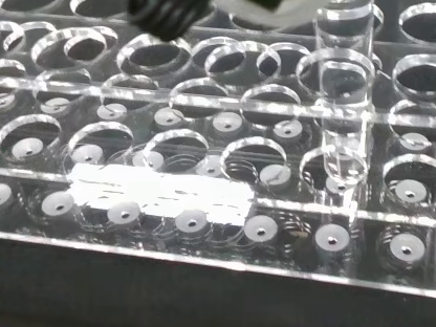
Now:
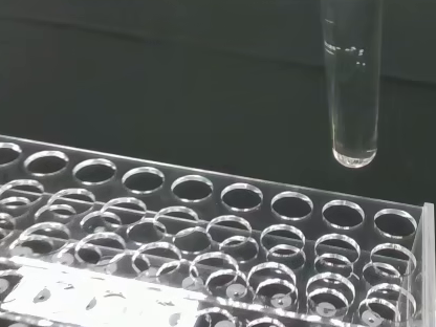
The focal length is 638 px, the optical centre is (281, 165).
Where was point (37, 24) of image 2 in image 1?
out of view
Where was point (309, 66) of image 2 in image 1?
out of view
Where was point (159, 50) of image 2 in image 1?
out of view
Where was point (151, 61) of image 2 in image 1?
out of view
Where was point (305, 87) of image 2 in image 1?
out of view
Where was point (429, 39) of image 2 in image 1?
out of view
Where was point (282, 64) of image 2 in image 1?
out of view
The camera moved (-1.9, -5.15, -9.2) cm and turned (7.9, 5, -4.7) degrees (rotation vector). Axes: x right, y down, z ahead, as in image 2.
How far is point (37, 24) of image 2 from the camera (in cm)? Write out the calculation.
Match in image 1: out of view, so can't triangulate
Depth by eye ≈ 58.1 cm
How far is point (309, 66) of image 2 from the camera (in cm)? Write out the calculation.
Match in image 1: out of view, so can't triangulate
Depth by eye ≈ 56.3 cm
